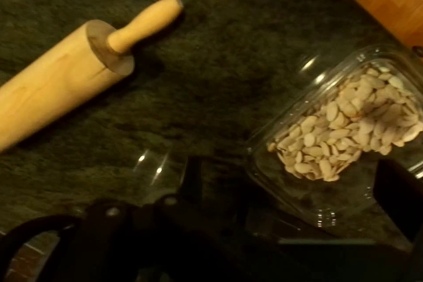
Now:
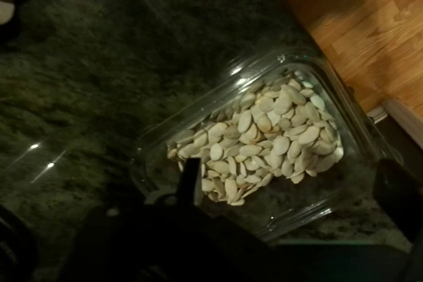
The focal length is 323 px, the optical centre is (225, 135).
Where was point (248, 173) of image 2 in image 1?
[339, 152]
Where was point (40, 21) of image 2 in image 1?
[152, 62]
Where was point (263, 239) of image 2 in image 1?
[359, 206]
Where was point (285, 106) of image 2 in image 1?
[366, 92]
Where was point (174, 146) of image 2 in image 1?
[273, 141]
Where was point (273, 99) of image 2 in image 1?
[355, 88]
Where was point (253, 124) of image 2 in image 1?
[339, 112]
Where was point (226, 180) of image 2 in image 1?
[320, 161]
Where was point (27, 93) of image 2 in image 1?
[148, 118]
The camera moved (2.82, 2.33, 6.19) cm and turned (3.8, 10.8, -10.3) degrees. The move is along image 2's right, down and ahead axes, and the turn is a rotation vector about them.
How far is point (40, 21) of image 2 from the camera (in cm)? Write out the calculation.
In image 1: (152, 62)
Lens distortion: small
Corrected for the turn = (152, 62) rotated by (-3.8, -10.8, 10.3) degrees = (100, 63)
Shift in x = 100 - 40 = 60 px
Pixels from centre = 100 - 225 = -125 px
Depth = (focal length * move right - pixels from centre * move ahead) / shift = (323 * 2.82 - (-125) * 6.19) / 60 = (910.86 - (-773.75)) / 60 = 1684.61 / 60 = 28.1 cm
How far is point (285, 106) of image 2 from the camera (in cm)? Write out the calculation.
In image 1: (366, 92)
Lens distortion: small
Corrected for the turn = (366, 92) rotated by (-3.8, -10.8, 10.3) degrees = (301, 134)
Shift in y = 134 - 106 = 28 px
Pixels from centre = 134 - 135 = -1 px
Depth = (focal length * move down - pixels from centre * move ahead) / shift = (323 * 2.33 - (-1) * 6.19) / 28 = (752.59 - (-6.19)) / 28 = 758.78 / 28 = 27.1 cm
